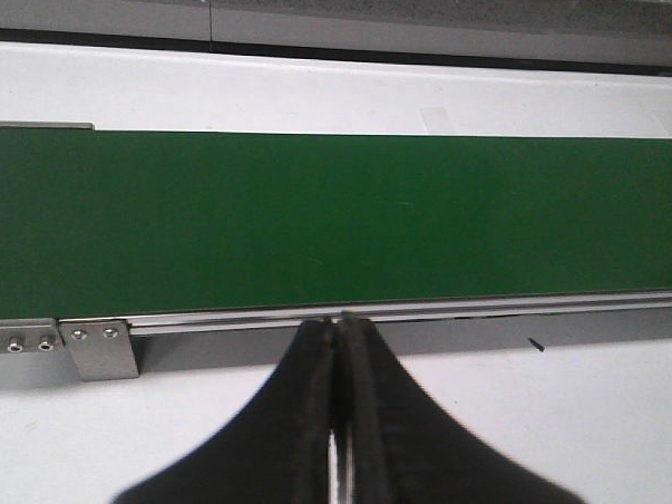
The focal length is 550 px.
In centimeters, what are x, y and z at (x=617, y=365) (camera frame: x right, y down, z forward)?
(20.6, 8.3, 40.8)

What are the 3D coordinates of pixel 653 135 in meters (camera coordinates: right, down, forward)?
(0.344, -0.126, 0.593)

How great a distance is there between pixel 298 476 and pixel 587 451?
1.172ft

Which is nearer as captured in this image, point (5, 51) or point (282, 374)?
point (282, 374)

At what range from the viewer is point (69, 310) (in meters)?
0.295

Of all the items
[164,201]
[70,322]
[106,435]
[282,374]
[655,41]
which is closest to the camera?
[282,374]

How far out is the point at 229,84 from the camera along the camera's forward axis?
0.541 meters

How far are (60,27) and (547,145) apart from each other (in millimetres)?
473

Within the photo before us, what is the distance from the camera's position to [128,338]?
310 millimetres

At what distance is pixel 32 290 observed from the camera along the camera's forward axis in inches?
11.78

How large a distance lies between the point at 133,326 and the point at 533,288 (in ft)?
0.794

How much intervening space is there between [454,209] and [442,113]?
21.4 centimetres

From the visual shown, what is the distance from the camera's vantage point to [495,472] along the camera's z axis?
6.7 centimetres

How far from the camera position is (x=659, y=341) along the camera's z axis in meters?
0.426

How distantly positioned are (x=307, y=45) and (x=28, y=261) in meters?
0.385

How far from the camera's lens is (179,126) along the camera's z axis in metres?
0.495

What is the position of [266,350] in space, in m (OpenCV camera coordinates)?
(-0.047, 0.067, 0.373)

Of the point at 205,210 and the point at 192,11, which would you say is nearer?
the point at 205,210

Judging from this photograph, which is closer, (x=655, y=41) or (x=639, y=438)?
(x=639, y=438)

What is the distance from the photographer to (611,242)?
0.385 metres

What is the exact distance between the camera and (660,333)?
0.431 m

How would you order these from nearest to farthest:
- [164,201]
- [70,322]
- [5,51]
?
1. [70,322]
2. [164,201]
3. [5,51]

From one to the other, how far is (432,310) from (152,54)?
0.402 metres
